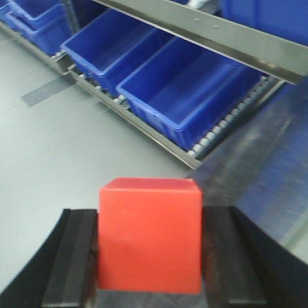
The red block @ <149, 234> measures 3 cm across.
The depth of the red block @ <149, 234> is 11 cm.
